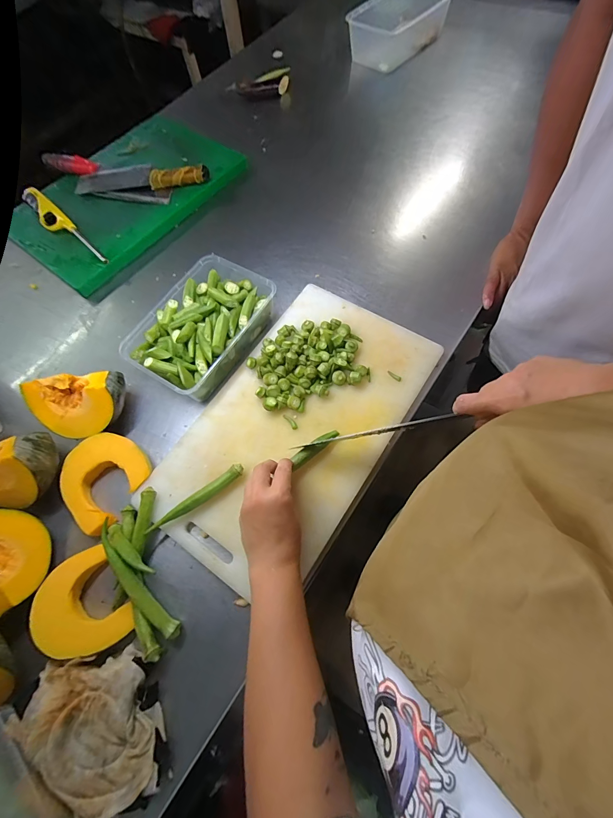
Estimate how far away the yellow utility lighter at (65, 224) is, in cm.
64.8
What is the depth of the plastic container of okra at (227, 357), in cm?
53.4
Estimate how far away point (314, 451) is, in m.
0.454
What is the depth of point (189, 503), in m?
0.431
